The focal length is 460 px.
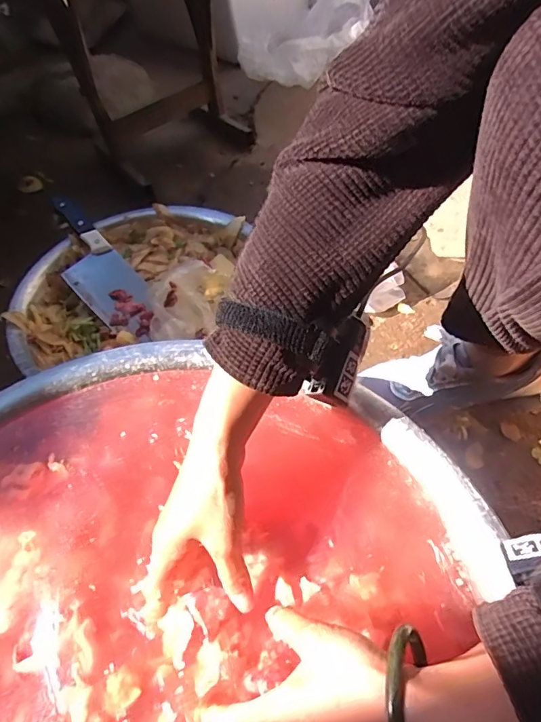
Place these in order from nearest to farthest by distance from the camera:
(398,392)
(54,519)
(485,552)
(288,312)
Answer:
(288,312) < (485,552) < (54,519) < (398,392)

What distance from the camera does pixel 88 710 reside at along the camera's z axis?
0.309 meters

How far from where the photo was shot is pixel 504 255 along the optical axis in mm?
272

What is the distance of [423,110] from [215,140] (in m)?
0.899

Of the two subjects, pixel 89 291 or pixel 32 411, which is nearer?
pixel 32 411

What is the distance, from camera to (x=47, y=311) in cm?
65.7

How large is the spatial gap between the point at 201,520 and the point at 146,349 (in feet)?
0.692

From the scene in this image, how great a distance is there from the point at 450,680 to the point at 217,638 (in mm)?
173

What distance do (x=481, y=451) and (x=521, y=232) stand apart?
1.310ft

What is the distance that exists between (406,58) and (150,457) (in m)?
0.350

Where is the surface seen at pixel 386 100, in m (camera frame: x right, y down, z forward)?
(0.063, -0.142, 0.250)

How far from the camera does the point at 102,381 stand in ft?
1.518

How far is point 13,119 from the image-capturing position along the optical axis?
1.341 meters

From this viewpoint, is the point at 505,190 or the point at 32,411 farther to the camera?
the point at 32,411

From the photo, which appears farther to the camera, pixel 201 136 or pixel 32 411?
pixel 201 136

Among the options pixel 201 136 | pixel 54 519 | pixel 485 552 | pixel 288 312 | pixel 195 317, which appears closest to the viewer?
pixel 288 312

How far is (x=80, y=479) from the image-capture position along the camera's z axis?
0.400 m

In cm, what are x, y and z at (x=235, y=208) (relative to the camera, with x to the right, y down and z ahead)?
(-7.1, -31.0, 93.8)

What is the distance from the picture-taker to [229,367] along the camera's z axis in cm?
31.1

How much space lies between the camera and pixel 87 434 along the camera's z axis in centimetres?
43.0

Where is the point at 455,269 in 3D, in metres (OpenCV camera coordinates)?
(0.306, -0.151, 0.761)

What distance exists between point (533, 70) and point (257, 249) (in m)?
0.175

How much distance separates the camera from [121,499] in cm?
39.7
